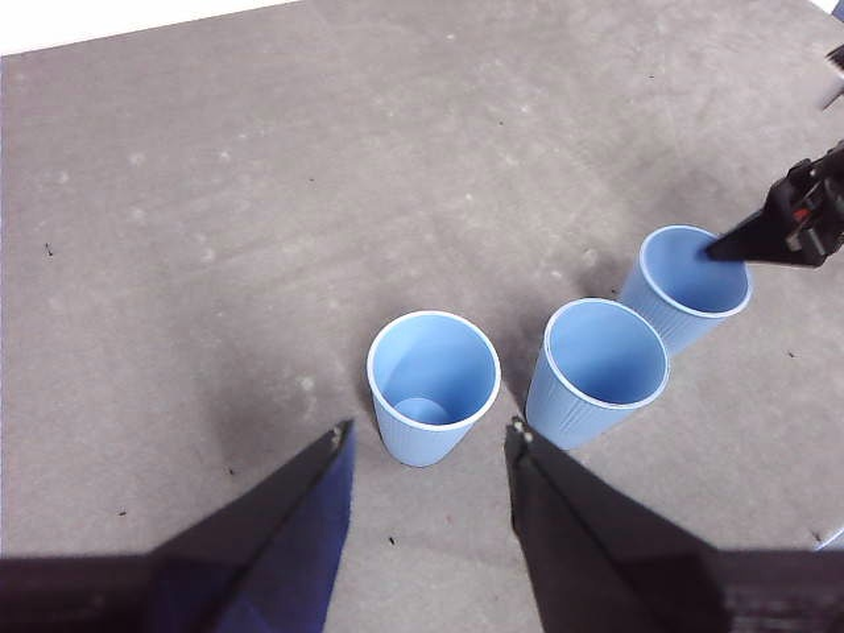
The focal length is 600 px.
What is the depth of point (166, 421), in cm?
44.3
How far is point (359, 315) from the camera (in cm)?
51.4
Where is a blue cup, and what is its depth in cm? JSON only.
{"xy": [431, 365], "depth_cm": 44.0}
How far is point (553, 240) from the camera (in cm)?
58.7
